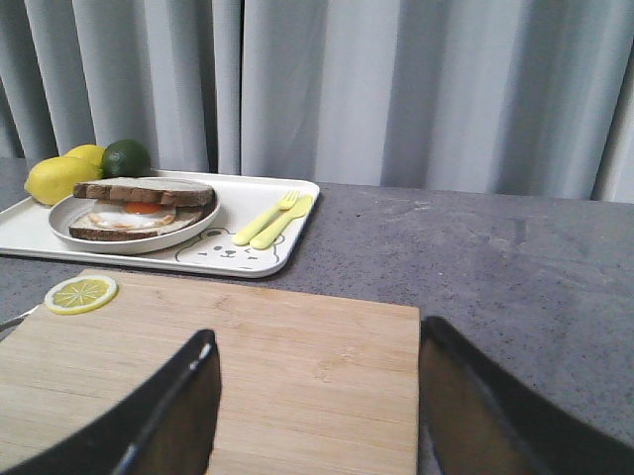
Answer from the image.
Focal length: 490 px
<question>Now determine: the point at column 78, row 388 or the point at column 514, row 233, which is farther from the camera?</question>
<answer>the point at column 514, row 233</answer>
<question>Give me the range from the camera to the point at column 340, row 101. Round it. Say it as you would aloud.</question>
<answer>seventy-five centimetres</answer>
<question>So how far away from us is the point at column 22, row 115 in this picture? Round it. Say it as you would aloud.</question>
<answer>eighty-three centimetres</answer>
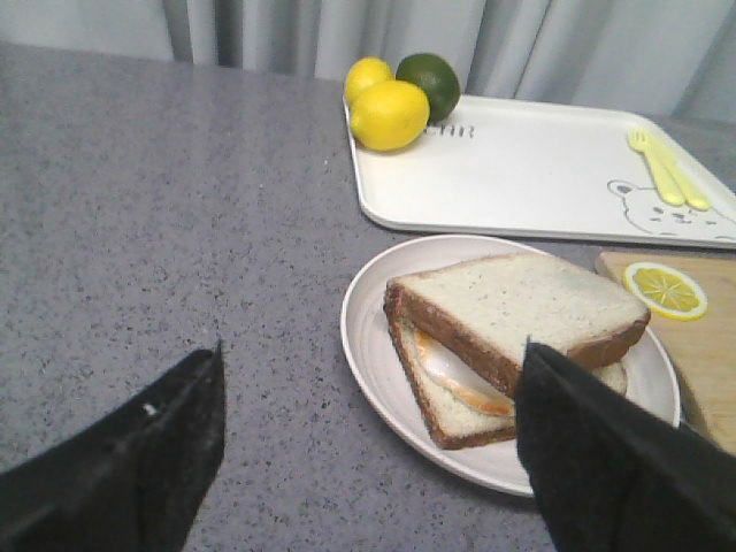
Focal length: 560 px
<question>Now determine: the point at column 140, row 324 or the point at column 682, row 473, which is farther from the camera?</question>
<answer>the point at column 140, row 324</answer>
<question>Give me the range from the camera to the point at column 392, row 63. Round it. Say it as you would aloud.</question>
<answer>seventy-one centimetres</answer>
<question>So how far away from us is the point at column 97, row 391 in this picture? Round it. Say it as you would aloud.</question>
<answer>thirty centimetres</answer>
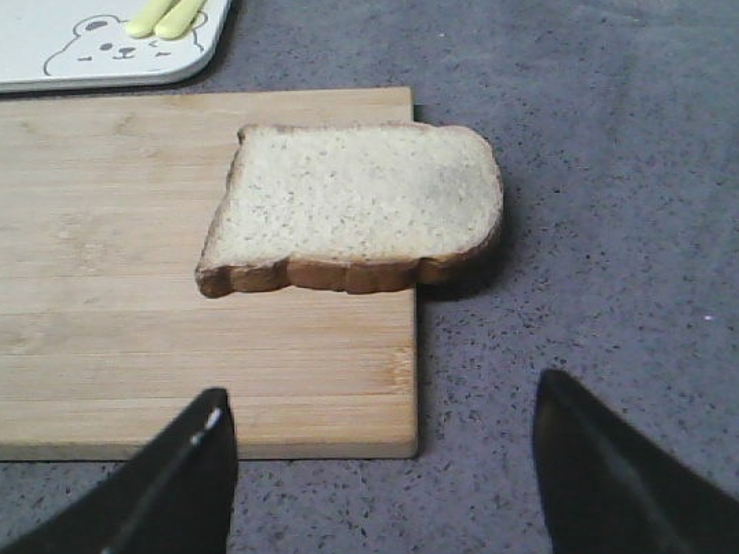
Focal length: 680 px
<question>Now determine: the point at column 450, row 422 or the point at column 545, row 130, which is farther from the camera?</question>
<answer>the point at column 545, row 130</answer>
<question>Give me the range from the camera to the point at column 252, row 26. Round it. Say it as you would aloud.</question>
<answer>fifty-one centimetres</answer>
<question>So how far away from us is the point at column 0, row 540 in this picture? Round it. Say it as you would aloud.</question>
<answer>twenty-six centimetres</answer>
